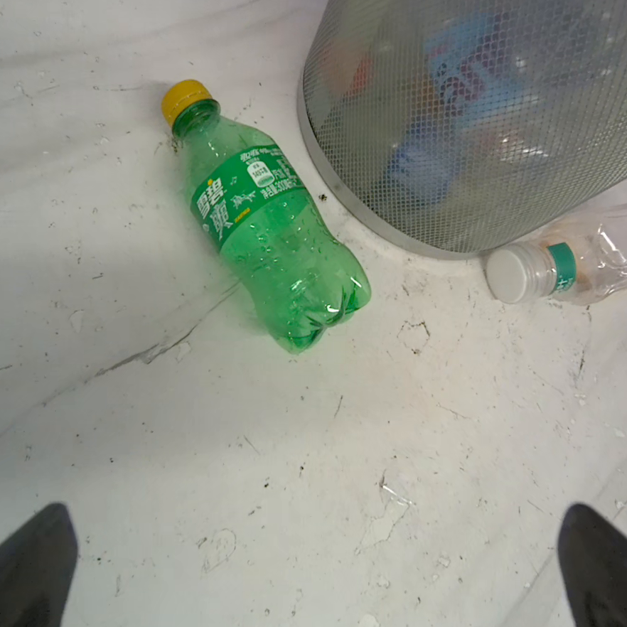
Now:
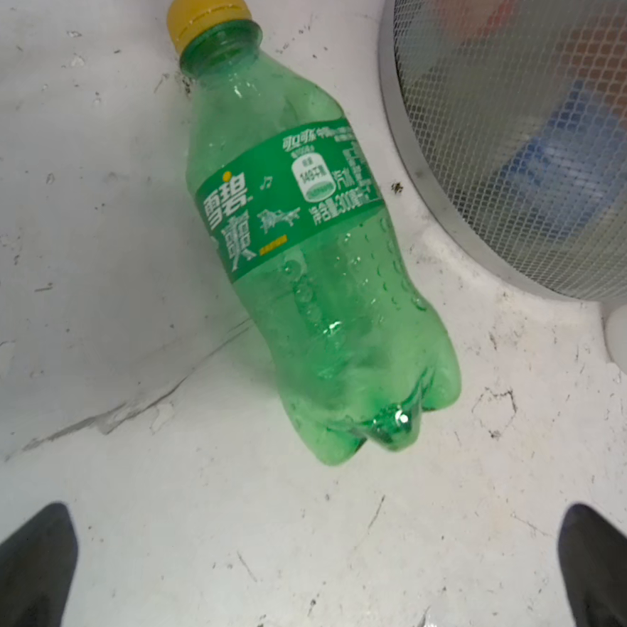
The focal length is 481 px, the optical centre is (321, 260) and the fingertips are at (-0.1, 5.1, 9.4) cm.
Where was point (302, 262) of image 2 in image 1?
[260, 222]
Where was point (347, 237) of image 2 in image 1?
[285, 204]
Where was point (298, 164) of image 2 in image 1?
[251, 167]
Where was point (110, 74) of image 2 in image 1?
[125, 146]
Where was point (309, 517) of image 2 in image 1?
[291, 411]
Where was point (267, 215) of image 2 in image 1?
[236, 198]
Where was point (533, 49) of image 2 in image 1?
[383, 93]
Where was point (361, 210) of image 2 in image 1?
[291, 190]
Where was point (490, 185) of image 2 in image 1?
[381, 182]
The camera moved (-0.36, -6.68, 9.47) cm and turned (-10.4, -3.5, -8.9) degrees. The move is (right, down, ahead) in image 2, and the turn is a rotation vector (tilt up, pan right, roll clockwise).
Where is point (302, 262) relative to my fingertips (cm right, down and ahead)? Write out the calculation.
In image 1: (260, 222)
Lens distortion: small
With the camera's turn undone = (260, 222) rotated by (10.4, 3.5, 8.9) degrees = (302, 126)
Disparity in y = 126 - 262 = -136 px
Pixels from centre = 126 - 260 = -134 px
Depth = (focal length * move down - pixels from centre * move ahead) / disparity = (481 * (-6.68) - (-134) * 9.47) / (-136) = (-3213.08 - (-1268.98)) / (-136) = -1944.1 / (-136) = 14.3 cm
Right of the camera = (x - centre x) * depth / focal length = (302 - 321) * 14.3 / 481 = -0.6 cm
Down from the camera = (y - centre y) * depth / focal length = (262 - 260) * 14.3 / 481 = 0.1 cm
Offset = (right, down, depth) - fingertips = (-0.6, 0.1, 14.3) - (-0.1, 5.1, 9.4) = (-0.5, -5.0, 4.9) cm
Is that point where the fingertips would close? no
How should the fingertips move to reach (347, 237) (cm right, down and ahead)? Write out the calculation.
In image 1: (285, 204)
Lens distortion: small
With the camera's turn undone = (285, 204) rotated by (10.4, 3.5, 8.9) degrees = (330, 110)
Disparity in y = 110 - 237 = -127 px
Pixels from centre = 110 - 260 = -150 px
Depth = (focal length * move down - pixels from centre * move ahead) / disparity = (481 * (-6.68) - (-150) * 9.47) / (-127) = (-3213.08 - (-1420.5)) / (-127) = -1792.58 / (-127) = 14.1 cm
Right of the camera = (x - centre x) * depth / focal length = (347 - 321) * 14.1 / 481 = 0.8 cm
Down from the camera = (y - centre y) * depth / focal length = (237 - 260) * 14.1 / 481 = -0.7 cm
Offset = (right, down, depth) - fingertips = (0.8, -0.7, 14.1) - (-0.1, 5.1, 9.4) = (0.9, -5.8, 4.7) cm
Is that point where the fingertips would close? no
